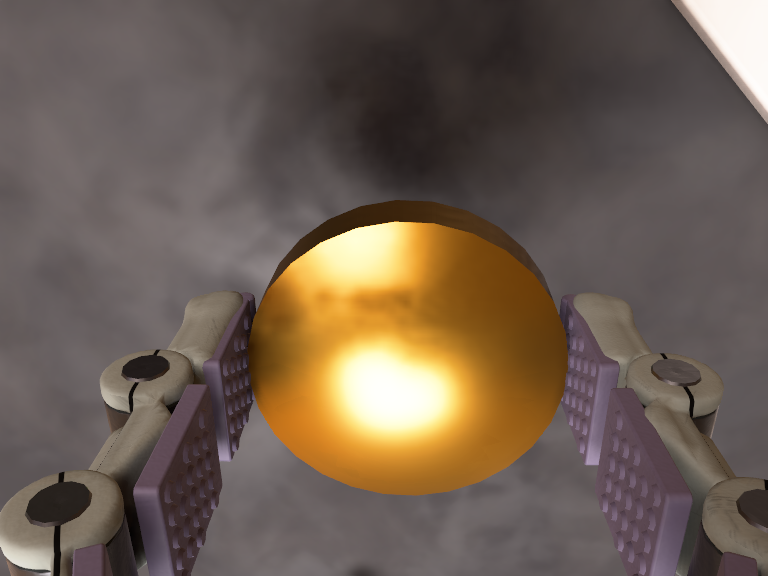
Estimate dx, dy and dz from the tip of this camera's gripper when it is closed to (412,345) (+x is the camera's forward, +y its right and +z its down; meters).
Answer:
(-0.008, 0.001, -0.007)

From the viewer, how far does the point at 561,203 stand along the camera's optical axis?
0.649 ft

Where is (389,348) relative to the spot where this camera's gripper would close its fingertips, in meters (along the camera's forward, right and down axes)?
(-0.008, -0.004, -0.006)

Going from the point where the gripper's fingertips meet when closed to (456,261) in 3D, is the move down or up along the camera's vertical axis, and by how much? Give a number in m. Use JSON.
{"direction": "up", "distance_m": 0.022}

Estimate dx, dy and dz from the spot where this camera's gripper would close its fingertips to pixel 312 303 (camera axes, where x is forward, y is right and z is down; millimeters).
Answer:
(-6, -18, -15)

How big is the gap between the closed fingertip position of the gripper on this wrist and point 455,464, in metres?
0.022

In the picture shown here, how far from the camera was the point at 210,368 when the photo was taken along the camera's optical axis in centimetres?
12.4

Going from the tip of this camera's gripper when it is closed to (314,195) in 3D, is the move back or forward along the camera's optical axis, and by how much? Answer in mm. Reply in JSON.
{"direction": "forward", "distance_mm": 61}

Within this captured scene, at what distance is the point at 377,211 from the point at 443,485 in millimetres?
61

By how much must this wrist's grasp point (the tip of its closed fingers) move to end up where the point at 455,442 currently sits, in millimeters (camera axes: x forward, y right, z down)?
(1, 9, 13)

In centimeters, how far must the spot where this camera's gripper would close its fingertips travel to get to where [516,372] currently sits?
2.1

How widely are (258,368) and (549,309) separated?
0.190 ft

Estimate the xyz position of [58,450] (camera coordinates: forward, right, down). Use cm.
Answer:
(24.4, -11.1, 5.5)

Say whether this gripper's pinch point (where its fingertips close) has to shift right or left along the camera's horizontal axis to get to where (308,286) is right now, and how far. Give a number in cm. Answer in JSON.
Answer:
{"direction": "left", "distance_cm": 1.9}

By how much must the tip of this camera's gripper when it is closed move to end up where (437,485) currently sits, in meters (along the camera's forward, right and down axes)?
(0.014, 0.007, 0.025)

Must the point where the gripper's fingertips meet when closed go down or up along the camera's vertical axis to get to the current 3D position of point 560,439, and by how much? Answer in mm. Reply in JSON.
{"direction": "down", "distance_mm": 32}

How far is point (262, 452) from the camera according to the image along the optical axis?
0.241 m

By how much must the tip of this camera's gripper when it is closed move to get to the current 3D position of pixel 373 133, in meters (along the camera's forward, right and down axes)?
(0.053, -0.007, -0.059)

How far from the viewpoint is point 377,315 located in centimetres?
12.9

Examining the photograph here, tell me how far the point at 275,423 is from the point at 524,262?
61 mm
